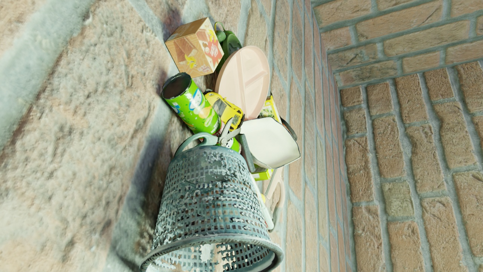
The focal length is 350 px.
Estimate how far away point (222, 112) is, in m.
0.819
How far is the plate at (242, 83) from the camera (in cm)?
93.6
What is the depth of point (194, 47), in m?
0.728
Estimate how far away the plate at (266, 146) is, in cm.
98.9
